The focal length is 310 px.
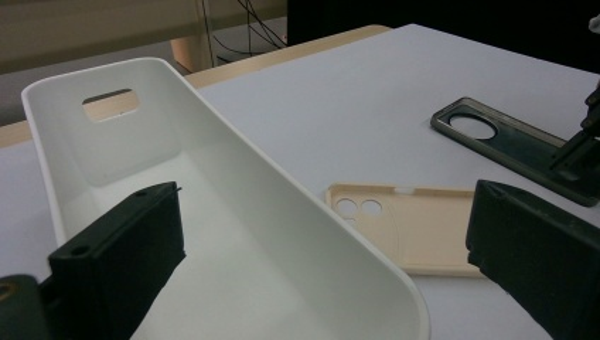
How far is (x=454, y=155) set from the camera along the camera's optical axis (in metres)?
0.32

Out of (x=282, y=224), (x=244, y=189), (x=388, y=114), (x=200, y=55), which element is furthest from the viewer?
(x=200, y=55)

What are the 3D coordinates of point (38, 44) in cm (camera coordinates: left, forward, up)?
(107.1, 125.5, 51.7)

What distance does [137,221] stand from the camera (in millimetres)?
71

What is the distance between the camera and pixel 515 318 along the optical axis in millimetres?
192

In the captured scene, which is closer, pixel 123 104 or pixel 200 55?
pixel 123 104

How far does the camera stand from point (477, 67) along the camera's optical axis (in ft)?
1.60

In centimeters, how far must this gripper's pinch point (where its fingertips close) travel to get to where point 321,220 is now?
3.0

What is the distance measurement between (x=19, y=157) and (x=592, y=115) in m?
0.54

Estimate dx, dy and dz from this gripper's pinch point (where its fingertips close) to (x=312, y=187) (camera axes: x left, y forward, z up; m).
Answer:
(-0.002, 0.162, -0.008)

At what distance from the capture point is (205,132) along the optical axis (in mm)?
222

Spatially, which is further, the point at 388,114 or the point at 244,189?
the point at 388,114

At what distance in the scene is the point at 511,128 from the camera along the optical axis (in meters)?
0.35

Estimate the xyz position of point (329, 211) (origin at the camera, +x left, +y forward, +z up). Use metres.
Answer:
(-0.013, 0.134, -0.018)

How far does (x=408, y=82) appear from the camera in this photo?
44.3 cm

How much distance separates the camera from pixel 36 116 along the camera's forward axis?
20.1cm

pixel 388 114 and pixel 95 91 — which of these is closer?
pixel 95 91

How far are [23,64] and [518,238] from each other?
173.9 centimetres

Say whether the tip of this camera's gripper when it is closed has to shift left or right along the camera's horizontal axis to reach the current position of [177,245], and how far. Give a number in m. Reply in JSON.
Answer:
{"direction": "left", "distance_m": 0.046}

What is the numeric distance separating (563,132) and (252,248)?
0.38m

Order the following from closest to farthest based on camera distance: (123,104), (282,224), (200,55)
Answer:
(282,224) → (123,104) → (200,55)

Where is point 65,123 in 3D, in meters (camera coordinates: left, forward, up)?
(0.184, 0.239, 0.036)

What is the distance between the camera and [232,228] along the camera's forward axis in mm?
238

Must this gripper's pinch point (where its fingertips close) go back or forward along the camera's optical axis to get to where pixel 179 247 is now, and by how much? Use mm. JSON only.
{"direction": "back", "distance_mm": 22}

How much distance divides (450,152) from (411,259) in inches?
5.97

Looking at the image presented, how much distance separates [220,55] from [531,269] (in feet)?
7.55

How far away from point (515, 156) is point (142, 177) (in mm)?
367
